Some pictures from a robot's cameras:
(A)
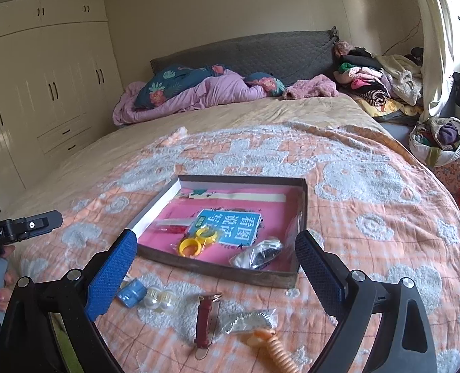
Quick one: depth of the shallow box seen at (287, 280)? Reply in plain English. Roughly 0.235 meters from the viewpoint.
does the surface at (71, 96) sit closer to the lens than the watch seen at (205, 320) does no
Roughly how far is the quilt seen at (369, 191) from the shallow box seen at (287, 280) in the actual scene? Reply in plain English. Straight line: 0.294 meters.
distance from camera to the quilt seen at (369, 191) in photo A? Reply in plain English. Looks like 0.379 meters.
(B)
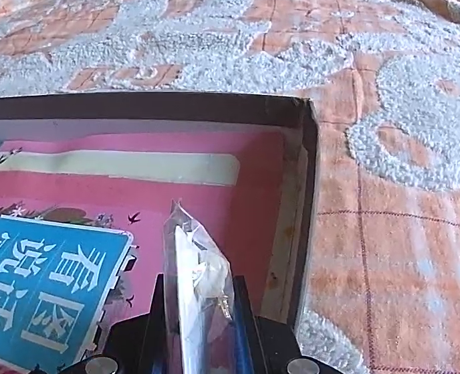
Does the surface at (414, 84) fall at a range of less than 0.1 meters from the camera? no
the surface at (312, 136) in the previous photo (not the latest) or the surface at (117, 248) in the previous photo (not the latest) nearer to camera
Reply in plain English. The surface at (117, 248) in the previous photo (not the latest) is the nearer one.
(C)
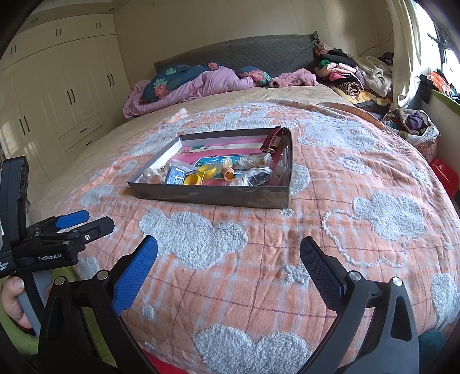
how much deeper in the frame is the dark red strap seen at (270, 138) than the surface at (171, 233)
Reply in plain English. My estimate is 0.100 meters.
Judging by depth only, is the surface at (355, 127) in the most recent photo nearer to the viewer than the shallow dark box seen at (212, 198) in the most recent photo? no
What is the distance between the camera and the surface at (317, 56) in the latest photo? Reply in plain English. Approximately 1.357 meters.
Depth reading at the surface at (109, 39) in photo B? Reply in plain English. About 0.413 meters from the camera.
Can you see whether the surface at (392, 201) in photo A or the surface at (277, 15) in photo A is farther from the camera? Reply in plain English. It's the surface at (277, 15) in photo A.
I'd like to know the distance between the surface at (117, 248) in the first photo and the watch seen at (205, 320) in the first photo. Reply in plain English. Roughly 0.178 meters.
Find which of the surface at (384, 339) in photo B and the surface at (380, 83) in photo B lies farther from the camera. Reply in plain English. the surface at (380, 83) in photo B
